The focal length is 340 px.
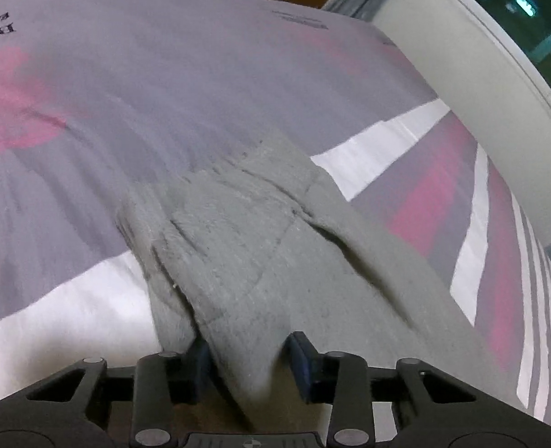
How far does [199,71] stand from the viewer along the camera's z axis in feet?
0.866

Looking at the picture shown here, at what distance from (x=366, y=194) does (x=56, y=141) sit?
253 millimetres

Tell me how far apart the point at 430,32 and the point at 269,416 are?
1974 millimetres

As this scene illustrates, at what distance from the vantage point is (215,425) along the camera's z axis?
120 millimetres

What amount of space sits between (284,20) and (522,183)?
177.3cm

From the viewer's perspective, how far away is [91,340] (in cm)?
12.1

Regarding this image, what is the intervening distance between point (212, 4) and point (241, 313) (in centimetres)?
40.3

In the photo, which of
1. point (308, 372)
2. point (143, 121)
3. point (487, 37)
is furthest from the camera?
point (487, 37)

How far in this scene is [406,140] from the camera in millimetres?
465

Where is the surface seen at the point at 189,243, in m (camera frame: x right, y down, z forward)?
(-0.041, 0.009, 0.159)

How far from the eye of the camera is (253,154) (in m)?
0.228

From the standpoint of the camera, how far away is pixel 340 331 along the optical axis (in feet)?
0.569

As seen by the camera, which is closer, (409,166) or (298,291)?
(298,291)

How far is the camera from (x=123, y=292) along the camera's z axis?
0.141m

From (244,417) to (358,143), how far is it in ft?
0.997

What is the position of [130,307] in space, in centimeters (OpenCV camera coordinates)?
(-6.5, 3.7, 13.8)

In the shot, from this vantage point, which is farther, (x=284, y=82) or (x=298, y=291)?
(x=284, y=82)

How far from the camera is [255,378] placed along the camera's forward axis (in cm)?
13.2

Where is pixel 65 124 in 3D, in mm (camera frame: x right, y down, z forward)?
(-120, -61, 163)

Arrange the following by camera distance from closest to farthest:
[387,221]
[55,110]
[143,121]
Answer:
[55,110] → [143,121] → [387,221]

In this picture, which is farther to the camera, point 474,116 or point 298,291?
point 474,116

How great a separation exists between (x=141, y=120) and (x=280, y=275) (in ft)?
0.431

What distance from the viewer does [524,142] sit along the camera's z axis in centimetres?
146.6
